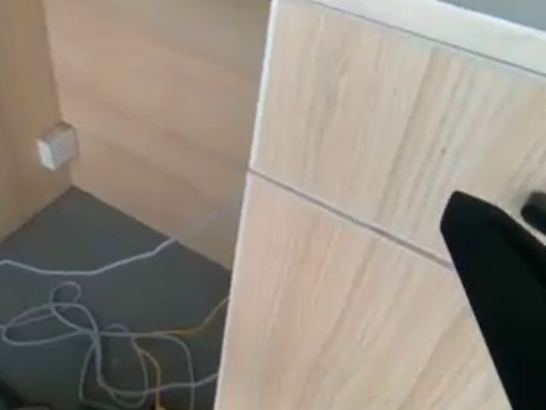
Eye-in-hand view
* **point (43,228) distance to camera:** 55.6 inches.
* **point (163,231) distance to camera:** 56.4 inches.
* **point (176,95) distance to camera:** 44.6 inches.
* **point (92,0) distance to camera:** 42.9 inches.
